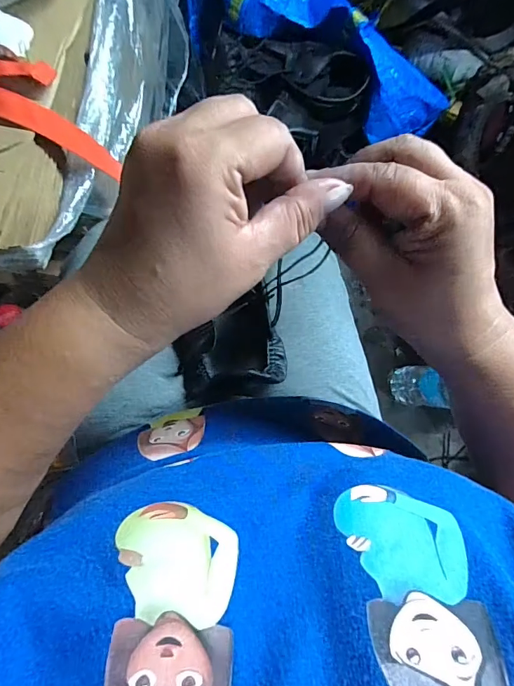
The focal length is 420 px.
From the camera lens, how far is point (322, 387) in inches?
15.86

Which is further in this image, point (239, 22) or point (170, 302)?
point (239, 22)

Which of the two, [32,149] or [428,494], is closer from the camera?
[428,494]

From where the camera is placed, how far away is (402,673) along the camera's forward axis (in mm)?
140

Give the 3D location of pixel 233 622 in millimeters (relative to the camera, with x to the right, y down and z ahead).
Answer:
(-9, 105, 156)

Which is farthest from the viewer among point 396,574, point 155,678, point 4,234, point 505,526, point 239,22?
point 239,22

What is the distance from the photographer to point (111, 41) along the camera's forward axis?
1.336 ft

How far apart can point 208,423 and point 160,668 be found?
152 millimetres

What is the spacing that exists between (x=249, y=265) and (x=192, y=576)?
129 millimetres

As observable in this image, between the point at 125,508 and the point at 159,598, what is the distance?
4.8cm

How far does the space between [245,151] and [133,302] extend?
7.5 cm

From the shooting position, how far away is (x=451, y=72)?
32.46 inches

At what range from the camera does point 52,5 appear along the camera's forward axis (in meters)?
0.37

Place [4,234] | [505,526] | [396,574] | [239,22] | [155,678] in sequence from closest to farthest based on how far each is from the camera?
[155,678]
[396,574]
[505,526]
[4,234]
[239,22]

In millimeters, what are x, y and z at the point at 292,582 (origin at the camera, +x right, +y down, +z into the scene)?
(14, 97, 169)

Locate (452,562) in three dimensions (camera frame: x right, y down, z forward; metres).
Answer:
(0.078, 0.088, 0.167)

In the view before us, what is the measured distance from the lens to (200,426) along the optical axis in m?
0.28

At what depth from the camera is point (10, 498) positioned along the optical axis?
0.21 meters

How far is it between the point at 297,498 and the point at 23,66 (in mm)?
392

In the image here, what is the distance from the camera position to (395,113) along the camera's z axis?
716mm

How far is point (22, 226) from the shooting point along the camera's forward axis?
14.34 inches

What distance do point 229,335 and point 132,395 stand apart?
0.11 metres

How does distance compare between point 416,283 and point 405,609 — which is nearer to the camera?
point 405,609
